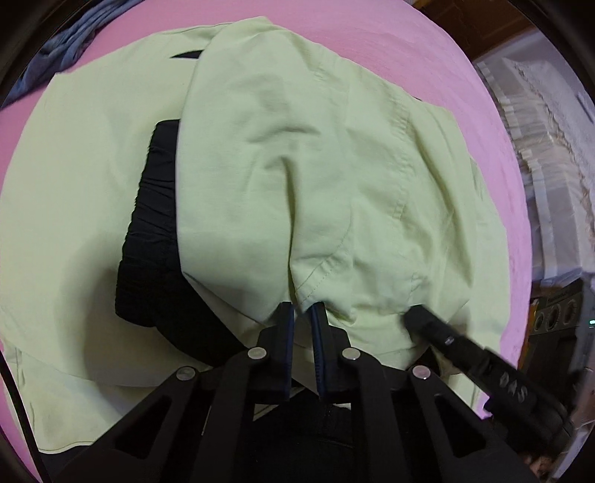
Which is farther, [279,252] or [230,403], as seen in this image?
[279,252]

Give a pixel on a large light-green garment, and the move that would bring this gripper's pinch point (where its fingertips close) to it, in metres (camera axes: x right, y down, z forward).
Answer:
[297,178], offset (0.000, -0.074, -0.014)

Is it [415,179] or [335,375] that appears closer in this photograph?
[335,375]

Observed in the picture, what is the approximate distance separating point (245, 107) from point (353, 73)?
0.13 metres

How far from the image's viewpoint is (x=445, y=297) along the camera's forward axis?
0.561 feet

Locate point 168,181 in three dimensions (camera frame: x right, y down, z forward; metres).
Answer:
(-0.073, -0.040, 0.110)

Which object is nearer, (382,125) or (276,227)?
(276,227)

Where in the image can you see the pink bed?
(372,29)

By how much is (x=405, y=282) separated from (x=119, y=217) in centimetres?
19.1

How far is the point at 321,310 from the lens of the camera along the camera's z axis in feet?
0.35

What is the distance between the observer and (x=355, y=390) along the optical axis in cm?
6.2

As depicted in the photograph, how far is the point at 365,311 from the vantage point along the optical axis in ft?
0.47

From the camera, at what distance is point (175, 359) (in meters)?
0.11

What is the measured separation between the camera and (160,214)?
0.354 ft

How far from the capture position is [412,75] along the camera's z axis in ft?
0.84

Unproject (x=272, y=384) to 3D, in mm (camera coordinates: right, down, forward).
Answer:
(-8, 44, 66)

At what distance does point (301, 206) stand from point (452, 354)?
15.3cm

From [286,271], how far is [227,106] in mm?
102

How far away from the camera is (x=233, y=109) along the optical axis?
11.1 centimetres
